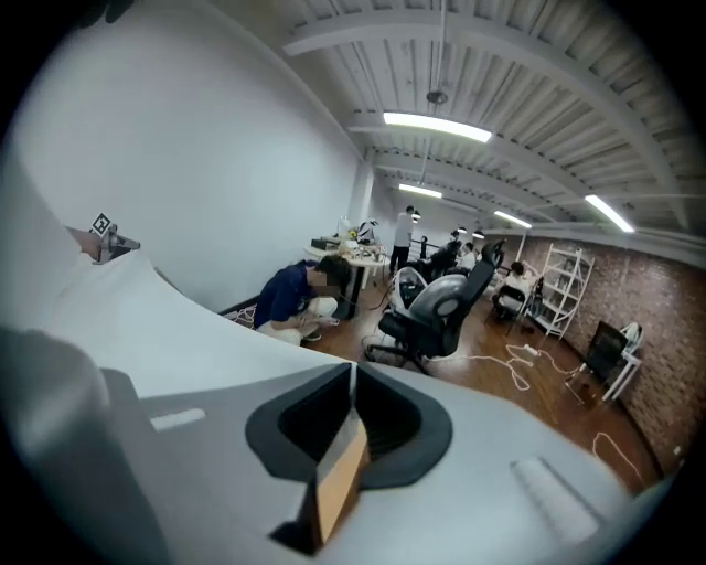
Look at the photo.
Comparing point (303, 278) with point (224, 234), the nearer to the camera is point (303, 278).
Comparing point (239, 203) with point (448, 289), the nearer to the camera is point (448, 289).
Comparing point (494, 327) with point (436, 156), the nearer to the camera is point (494, 327).
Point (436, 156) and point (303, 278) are 3.97 metres apart.
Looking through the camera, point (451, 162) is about 2.98 metres away.
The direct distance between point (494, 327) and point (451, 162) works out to 3.57 metres.
